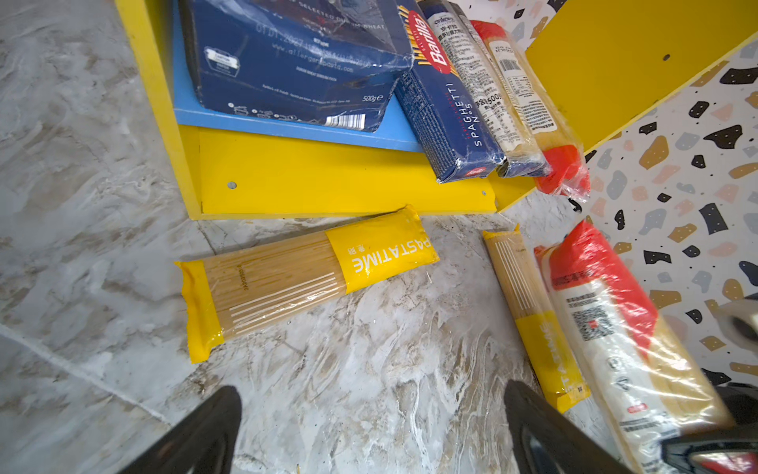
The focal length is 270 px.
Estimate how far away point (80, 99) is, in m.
0.29
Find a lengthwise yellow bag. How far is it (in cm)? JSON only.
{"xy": [246, 288], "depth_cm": 26.2}
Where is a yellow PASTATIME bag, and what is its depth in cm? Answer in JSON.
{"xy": [383, 245], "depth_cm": 34.0}
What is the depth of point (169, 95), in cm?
16.8
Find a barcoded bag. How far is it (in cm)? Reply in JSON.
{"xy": [656, 397], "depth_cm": 21.9}
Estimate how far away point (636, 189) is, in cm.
60.2
